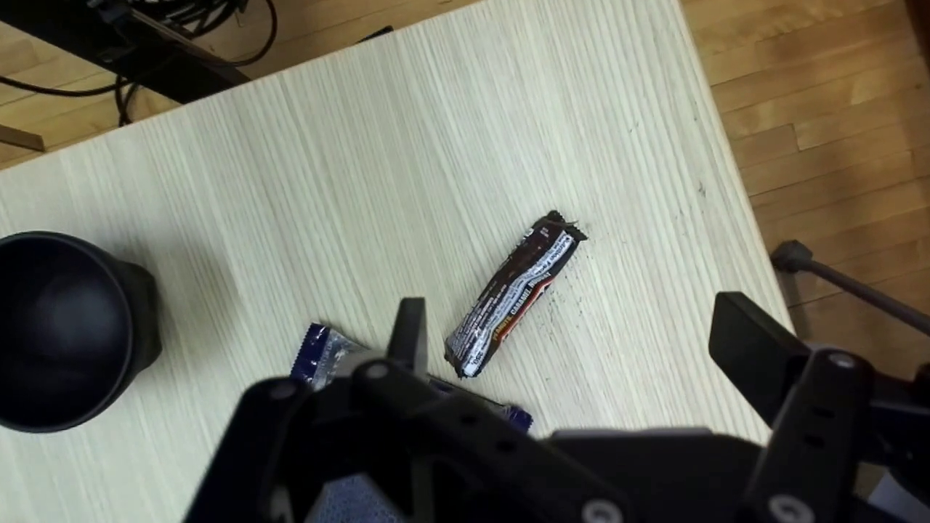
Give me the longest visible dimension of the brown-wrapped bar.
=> 12.1 cm
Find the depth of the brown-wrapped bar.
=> 34.7 cm
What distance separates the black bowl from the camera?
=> 36.8 cm
